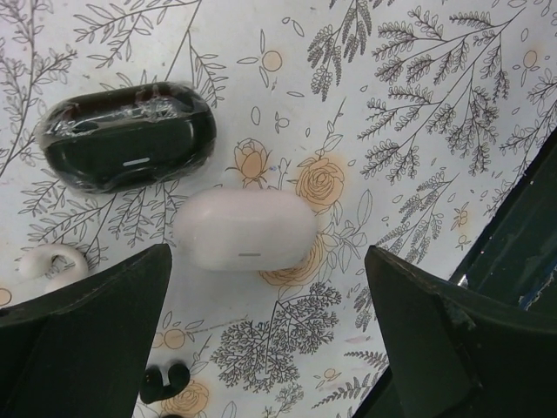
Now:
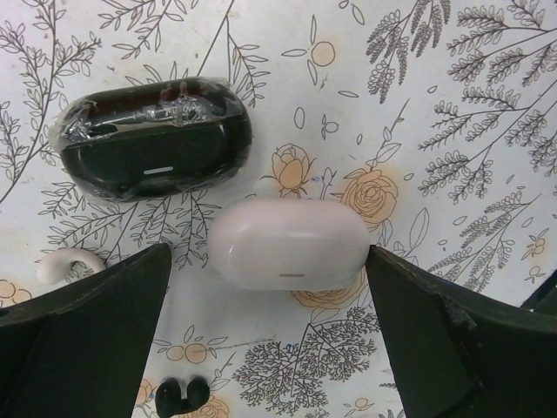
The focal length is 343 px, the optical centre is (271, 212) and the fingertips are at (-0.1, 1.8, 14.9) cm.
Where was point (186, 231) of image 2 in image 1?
[160, 221]
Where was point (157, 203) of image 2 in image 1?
[133, 196]
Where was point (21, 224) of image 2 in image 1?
[1, 223]
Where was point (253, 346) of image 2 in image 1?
[228, 326]
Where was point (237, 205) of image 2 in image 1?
[204, 195]
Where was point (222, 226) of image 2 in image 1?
[191, 214]
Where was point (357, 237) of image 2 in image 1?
[312, 218]
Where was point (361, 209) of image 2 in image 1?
[314, 193]
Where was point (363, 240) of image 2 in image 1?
[317, 221]
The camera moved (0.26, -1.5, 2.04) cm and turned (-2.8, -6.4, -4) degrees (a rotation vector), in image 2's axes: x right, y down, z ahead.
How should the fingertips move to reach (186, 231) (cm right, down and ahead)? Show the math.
Same point in image 1: (160, 221)
Lens distortion: small
Corrected for the turn = (160, 221) rotated by (2.8, 6.4, 4) degrees = (201, 198)
Parallax in y = 198 - 231 = -33 px
Pixels from centre = 198 - 212 = -14 px
Depth = (focal length * move down - pixels from centre * move ahead) / parallax = (343 * (-1.5) - (-14) * 2.04) / (-33) = (-514.5 - (-28.56)) / (-33) = -485.94 / (-33) = 14.7 cm
Right of the camera = (x - centre x) * depth / focal length = (186 - 271) * 14.7 / 343 = -3.6 cm
Down from the camera = (y - centre y) * depth / focal length = (231 - 212) * 14.7 / 343 = 0.8 cm
From the fingertips = (right, down, depth) - fingertips = (-3.6, 0.8, 14.7) - (-0.1, 1.8, 14.9) = (-3.5, -1.0, -0.2) cm
Between the fingers? maybe
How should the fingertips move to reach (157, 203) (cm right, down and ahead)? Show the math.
Same point in image 1: (133, 196)
Lens distortion: small
Corrected for the turn = (133, 196) rotated by (2.8, 6.4, 4) degrees = (177, 172)
Parallax in y = 172 - 203 = -31 px
Pixels from centre = 172 - 212 = -40 px
Depth = (focal length * move down - pixels from centre * move ahead) / parallax = (343 * (-1.5) - (-40) * 2.04) / (-31) = (-514.5 - (-81.6)) / (-31) = -432.9 / (-31) = 14.0 cm
Right of the camera = (x - centre x) * depth / focal length = (157 - 271) * 14.0 / 343 = -4.7 cm
Down from the camera = (y - centre y) * depth / focal length = (203 - 212) * 14.0 / 343 = -0.4 cm
From the fingertips = (right, down, depth) - fingertips = (-4.7, -0.4, 14.0) - (-0.1, 1.8, 14.9) = (-4.6, -2.2, -0.9) cm
Between the fingers? no
